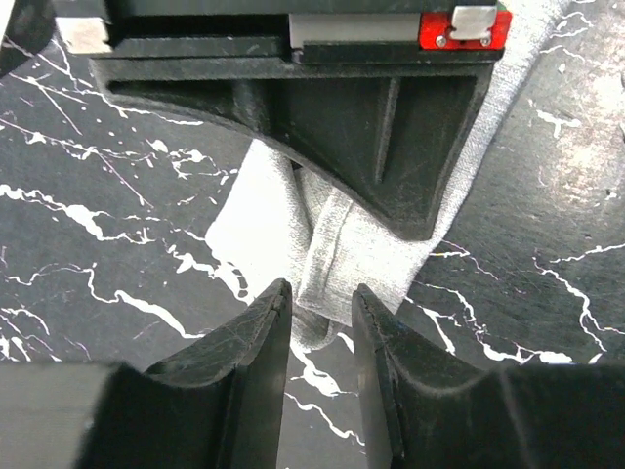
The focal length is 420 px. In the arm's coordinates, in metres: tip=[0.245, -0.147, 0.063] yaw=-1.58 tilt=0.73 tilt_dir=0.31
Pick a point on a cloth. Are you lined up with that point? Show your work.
Cloth: at (292, 232)
Spot straight below the gripper: (343, 262)
Error right in the picture ~ -0.023 m
Error up in the picture ~ 0.013 m
Picture right, in the arm's axes = (cos(yaw), sin(yaw)) = (cos(-1.58), sin(-1.58)) = (-0.009, -1.000)
Picture up, in the arm's axes = (-sin(yaw), cos(yaw)) = (1.000, -0.009)
Move = error right * picture right + error up * picture up = -0.023 * (-0.009, -1.000) + 0.013 * (1.000, -0.009) = (0.013, 0.023) m
Target = tip + move = (0.245, -0.147) + (0.013, 0.023) = (0.258, -0.124) m
Distance to move = sqrt(0.013**2 + 0.023**2) = 0.026 m
Lined up (within 0.02 m)? 0.026 >= 0.02, so no
